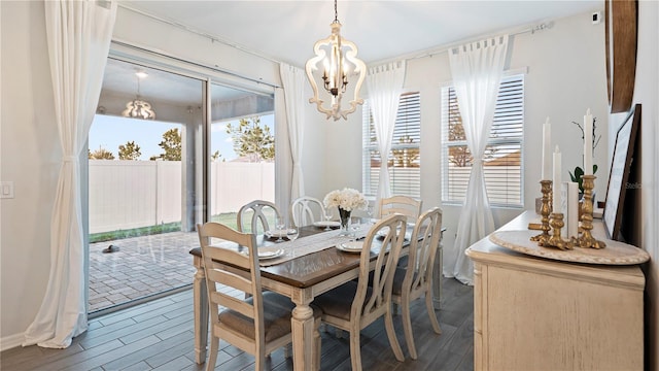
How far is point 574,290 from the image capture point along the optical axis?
3.19 feet

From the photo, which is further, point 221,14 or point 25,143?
point 221,14

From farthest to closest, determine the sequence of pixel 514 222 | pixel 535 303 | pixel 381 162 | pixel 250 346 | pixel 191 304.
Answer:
pixel 381 162, pixel 191 304, pixel 514 222, pixel 250 346, pixel 535 303

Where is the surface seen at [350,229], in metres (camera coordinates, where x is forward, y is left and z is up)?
(2.74, -0.17, -0.36)

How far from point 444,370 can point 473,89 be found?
9.20 ft

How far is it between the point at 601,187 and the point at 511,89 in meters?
1.28

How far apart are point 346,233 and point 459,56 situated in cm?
246

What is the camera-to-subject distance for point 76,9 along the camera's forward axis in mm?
2508

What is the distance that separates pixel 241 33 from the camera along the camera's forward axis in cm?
351

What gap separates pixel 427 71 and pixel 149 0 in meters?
3.00

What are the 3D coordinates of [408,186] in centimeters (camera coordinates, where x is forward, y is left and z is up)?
(428, -102, -1)

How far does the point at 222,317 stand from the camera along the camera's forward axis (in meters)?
1.85

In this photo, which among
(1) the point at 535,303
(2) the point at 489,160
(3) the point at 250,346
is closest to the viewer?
(1) the point at 535,303

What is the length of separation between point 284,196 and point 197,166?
122 cm

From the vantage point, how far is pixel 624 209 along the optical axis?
141cm

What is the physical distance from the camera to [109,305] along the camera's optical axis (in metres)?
2.95

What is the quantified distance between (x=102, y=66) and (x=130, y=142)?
726mm

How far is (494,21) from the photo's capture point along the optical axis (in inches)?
128

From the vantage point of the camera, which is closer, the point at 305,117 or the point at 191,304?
the point at 191,304

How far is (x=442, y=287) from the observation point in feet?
10.4

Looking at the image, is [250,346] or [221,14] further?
[221,14]

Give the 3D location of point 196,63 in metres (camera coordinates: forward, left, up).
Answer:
(3.42, 1.38, 1.26)

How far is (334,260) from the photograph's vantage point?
6.42 feet
